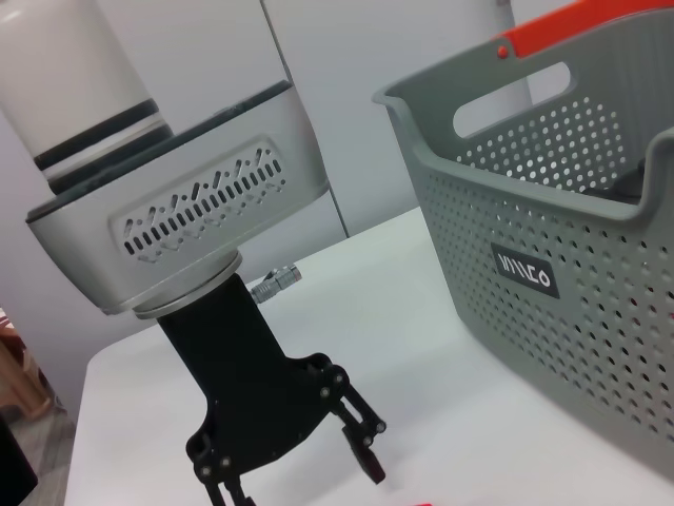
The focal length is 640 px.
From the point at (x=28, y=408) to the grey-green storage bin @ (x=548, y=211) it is 250.2 centimetres.
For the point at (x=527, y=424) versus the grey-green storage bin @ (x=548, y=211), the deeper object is the point at (x=527, y=424).
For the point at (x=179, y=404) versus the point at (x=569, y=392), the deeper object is the point at (x=179, y=404).
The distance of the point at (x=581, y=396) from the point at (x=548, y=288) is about 7.0 centimetres.
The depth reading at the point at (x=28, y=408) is 238.1 centimetres.
